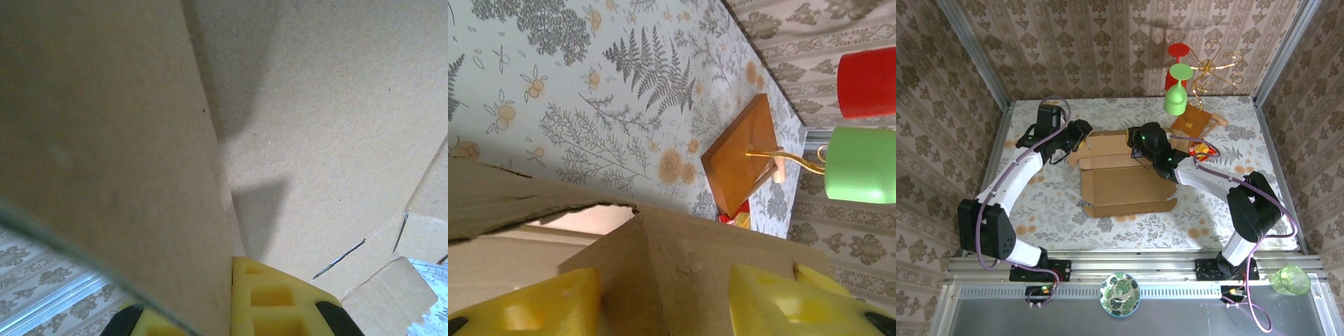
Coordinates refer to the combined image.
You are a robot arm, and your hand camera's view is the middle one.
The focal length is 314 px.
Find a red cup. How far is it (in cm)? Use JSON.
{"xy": [875, 82], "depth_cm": 34.7}
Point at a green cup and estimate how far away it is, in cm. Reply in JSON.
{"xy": [869, 165], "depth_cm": 31.1}
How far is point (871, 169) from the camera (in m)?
0.310
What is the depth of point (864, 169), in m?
0.314
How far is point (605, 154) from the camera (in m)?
0.330
